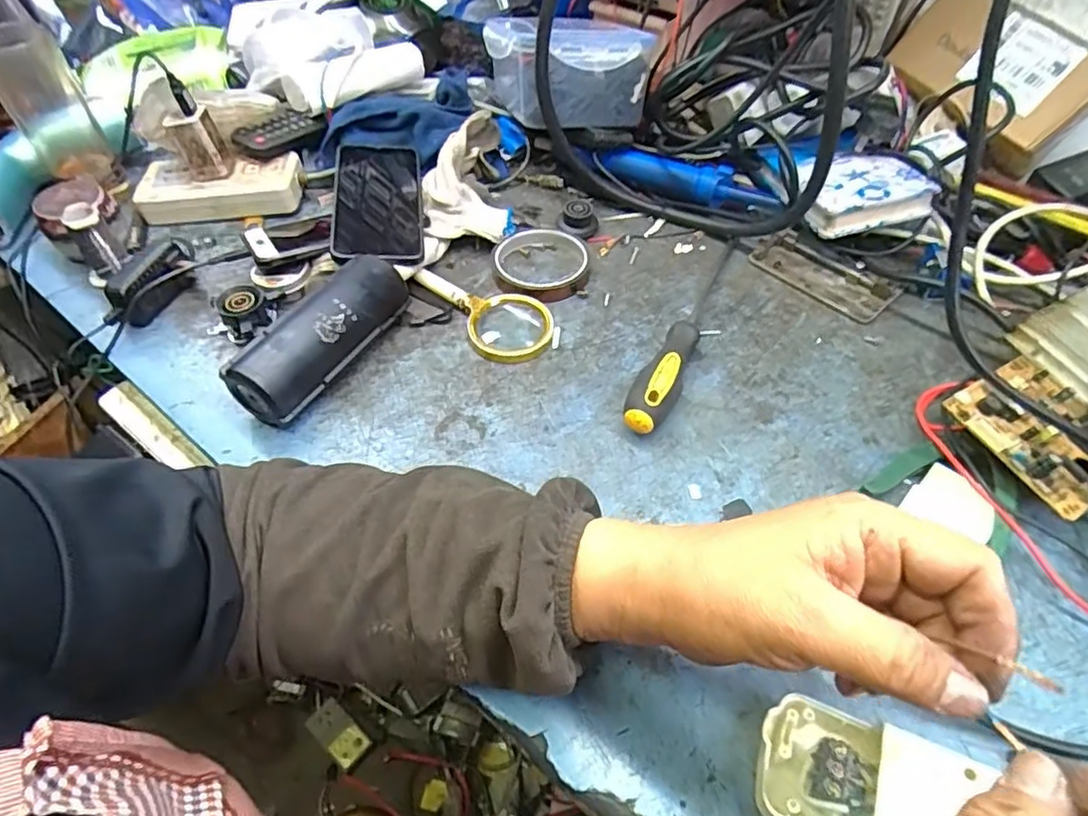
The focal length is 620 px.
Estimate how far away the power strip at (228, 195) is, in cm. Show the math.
Edges: (133, 194), (302, 185)
Actual size ≈ 17.0 cm
Apparent size = sqrt((302 - 133)^2 + (194 - 185)^2) = 169 px
Depth = focal length * actual size / apparent size = 620 * 17.0 / 169 = 62.4 cm
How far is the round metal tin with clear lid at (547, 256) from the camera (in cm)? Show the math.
Edges: (492, 259), (589, 259)
Actual size ≈ 8.8 cm
Apparent size = 589 - 492 = 97 px
Depth = focal length * actual size / apparent size = 620 * 8.8 / 97 = 56.2 cm
